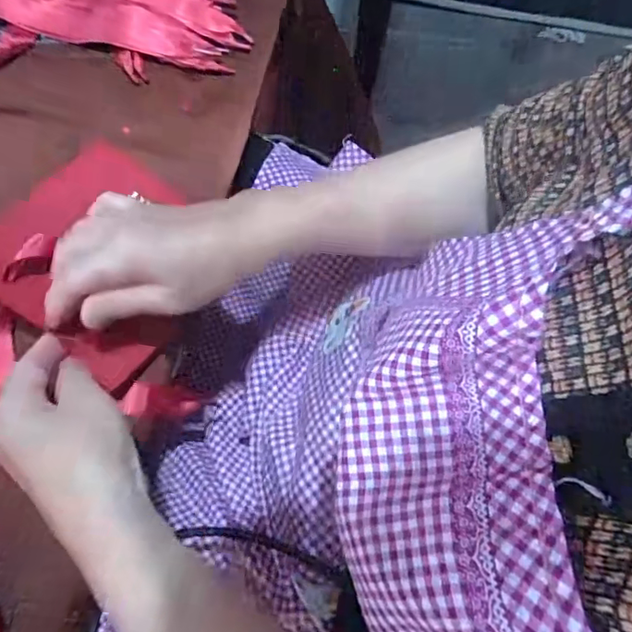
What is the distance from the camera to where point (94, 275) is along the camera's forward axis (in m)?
0.295

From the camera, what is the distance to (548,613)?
16.4 centimetres

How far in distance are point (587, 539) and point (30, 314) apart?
31.9 cm

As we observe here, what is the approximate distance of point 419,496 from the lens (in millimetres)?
211

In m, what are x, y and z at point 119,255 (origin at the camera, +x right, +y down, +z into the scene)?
(-0.113, -0.035, 0.297)

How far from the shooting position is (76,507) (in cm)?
25.2

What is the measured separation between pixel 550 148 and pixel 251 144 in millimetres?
272

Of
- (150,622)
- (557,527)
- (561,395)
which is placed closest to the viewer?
(557,527)

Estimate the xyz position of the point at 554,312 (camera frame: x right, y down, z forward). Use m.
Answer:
(0.094, -0.002, 0.214)

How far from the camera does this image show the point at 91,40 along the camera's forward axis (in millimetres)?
420

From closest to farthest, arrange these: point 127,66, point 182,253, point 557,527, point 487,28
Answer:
point 557,527 → point 182,253 → point 127,66 → point 487,28

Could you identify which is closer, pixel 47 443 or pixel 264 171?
pixel 47 443

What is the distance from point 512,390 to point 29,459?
22.7 cm

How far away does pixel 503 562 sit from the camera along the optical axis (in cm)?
17.8

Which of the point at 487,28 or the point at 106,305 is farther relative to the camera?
the point at 487,28

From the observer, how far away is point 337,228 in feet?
1.183

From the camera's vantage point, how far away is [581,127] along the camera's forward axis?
0.898 feet

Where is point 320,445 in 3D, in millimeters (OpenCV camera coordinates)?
(2, 79, 336)

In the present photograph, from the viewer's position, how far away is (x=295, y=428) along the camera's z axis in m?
0.371

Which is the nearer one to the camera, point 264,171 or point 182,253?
point 182,253

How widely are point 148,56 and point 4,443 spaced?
1.045 feet

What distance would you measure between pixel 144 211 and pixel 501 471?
25.7cm

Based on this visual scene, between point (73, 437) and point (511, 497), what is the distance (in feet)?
0.675
